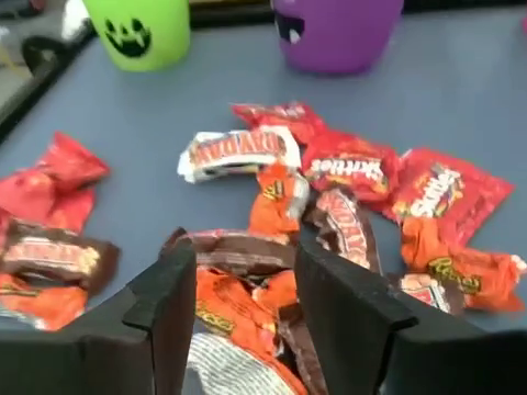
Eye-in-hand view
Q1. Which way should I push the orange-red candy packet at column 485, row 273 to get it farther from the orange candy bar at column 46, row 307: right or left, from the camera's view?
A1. Right

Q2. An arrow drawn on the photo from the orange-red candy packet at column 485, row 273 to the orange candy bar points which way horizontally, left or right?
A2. Left

